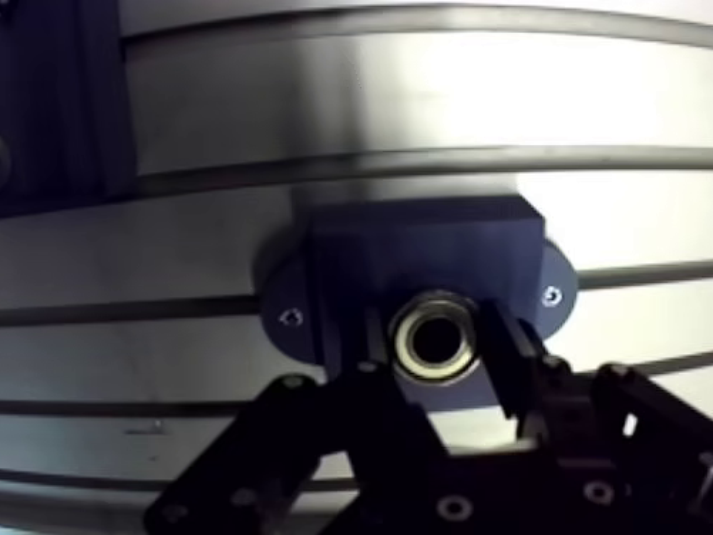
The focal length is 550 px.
Prompt: Please verify whether the lens is less than 10 centimeters from the surface at (x=544, y=279). Return a boolean.
Response: False

Prompt: Give the depth of the surface at (x=349, y=70) relative to the camera. Give it in cm.
Response: 17 centimeters.

Prompt: What's the 3D distance the surface at (x=467, y=33) to the surface at (x=59, y=70)? Give it in cm.
Response: 14 centimeters.

Prompt: In this picture, how far from the camera is the surface at (x=511, y=111)? Give it in cm.
Response: 18 centimeters.

